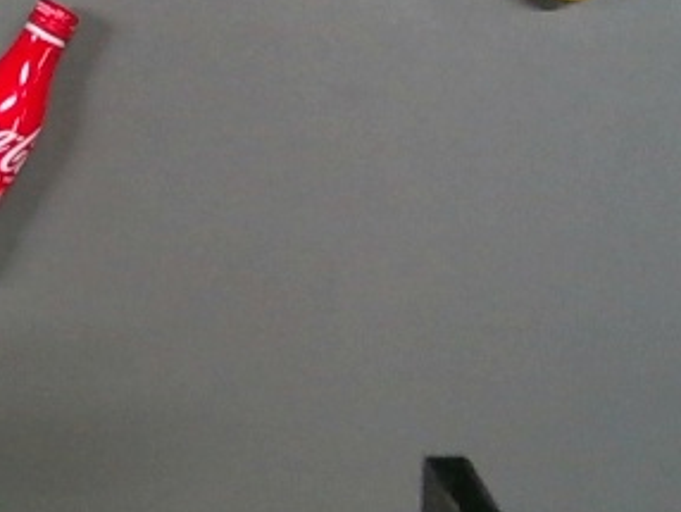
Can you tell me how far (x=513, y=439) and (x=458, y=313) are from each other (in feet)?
0.312

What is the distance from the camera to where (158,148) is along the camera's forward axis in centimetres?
57.8

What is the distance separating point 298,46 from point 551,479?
33.7 centimetres

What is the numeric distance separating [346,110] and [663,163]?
20.8 centimetres

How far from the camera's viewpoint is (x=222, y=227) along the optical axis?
59.4 centimetres

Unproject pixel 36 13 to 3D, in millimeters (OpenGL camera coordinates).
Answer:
(-182, 146, -525)

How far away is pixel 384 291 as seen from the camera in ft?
2.028

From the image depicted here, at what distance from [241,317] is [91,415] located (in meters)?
0.120

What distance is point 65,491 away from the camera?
61.8cm

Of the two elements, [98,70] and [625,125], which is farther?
[625,125]

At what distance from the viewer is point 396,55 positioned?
0.587 meters

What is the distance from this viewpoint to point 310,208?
60.0 centimetres

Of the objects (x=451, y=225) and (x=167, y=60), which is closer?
(x=167, y=60)

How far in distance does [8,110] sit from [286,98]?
0.175 m

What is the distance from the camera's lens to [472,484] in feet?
0.448

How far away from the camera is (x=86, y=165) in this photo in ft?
1.882

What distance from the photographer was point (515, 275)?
62.8 cm

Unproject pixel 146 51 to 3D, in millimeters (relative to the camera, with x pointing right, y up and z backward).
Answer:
(-122, 130, -564)

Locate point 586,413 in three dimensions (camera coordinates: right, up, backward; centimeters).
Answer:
(16.1, -10.2, -65.5)

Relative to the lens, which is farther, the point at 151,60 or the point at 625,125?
the point at 625,125

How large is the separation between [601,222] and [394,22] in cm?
18.8
